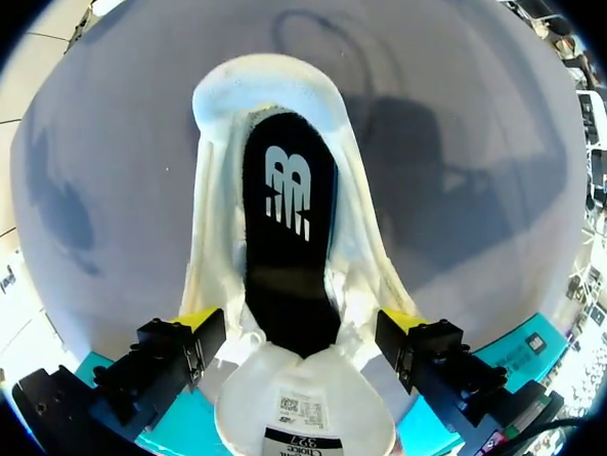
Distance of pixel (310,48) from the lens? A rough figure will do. Its depth is about 0.13 metres.
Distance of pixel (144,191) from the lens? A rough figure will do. Its depth is about 0.17 metres.
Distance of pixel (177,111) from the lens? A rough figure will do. Its depth is about 0.15 metres.
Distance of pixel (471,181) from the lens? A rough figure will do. Its depth is about 0.17 metres.
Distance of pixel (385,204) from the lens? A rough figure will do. Its depth is about 0.18 metres.
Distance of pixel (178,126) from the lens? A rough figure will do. Its depth is about 0.15 metres.
